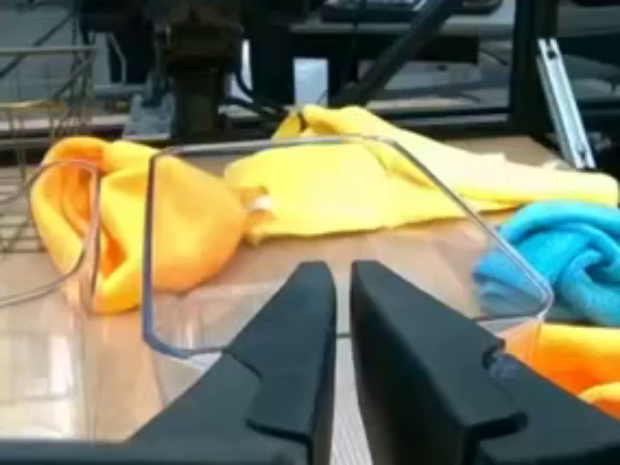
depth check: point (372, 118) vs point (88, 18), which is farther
Point (372, 118)

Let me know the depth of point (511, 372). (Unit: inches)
2.8 inches

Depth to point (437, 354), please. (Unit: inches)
3.0 inches

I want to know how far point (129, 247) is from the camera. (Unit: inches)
18.2 inches

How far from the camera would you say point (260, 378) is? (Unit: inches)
2.8 inches

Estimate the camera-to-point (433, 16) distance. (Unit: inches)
28.7 inches

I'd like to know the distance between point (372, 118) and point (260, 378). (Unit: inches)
25.3 inches

